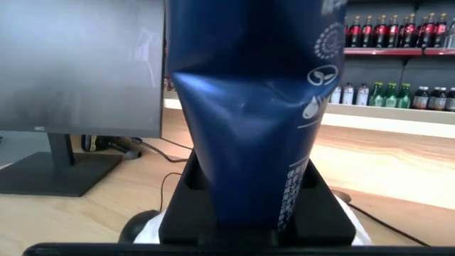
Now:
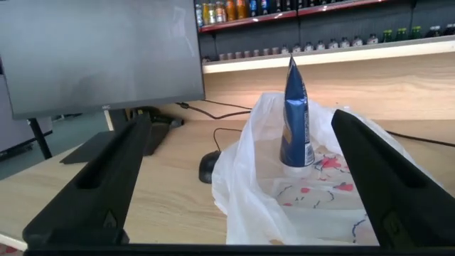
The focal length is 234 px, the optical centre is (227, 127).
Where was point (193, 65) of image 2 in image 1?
[152, 96]
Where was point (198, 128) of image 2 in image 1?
[154, 165]
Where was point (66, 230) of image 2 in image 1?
on the gripper
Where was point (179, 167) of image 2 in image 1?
[103, 224]
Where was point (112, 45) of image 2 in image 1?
[61, 58]
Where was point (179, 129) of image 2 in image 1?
[133, 162]
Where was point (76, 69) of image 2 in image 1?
[12, 78]
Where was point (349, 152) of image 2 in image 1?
on the gripper
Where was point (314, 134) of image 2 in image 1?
hidden
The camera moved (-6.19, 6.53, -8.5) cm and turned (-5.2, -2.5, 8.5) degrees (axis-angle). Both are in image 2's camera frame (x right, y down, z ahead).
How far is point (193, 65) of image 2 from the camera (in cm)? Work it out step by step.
In image 1: (152, 96)
Lens distortion: small
Corrected for the turn = (152, 96) rotated by (5.2, 2.5, -8.5) degrees = (157, 85)
Parallax in x = 157 - 193 = -36 px
Pixels from centre = 157 - 227 = -70 px
Depth = (focal length · move right - pixels from centre · move ahead) / parallax = (234 · (-6.19) - (-70) · (-8.5)) / (-36) = (-1448.46 - 595) / (-36) = -2043.46 / (-36) = 56.8 cm
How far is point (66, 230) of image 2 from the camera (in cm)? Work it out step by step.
In image 1: it moves with the camera, so can't triangulate
Depth ≈ 6.0 cm
